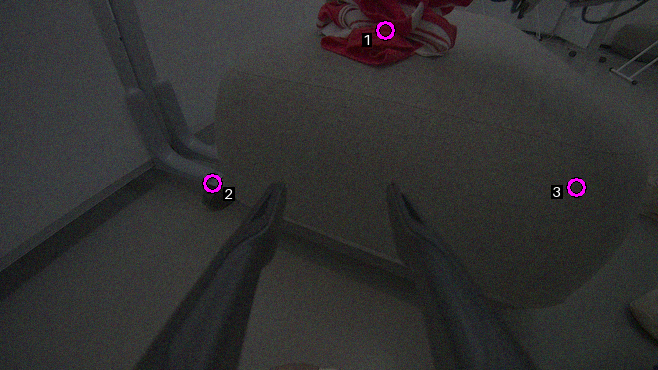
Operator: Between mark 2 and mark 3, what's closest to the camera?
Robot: Mark 3.
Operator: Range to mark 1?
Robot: Approximately 29.6 cm.
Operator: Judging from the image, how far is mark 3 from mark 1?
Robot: Approximately 25.8 cm.
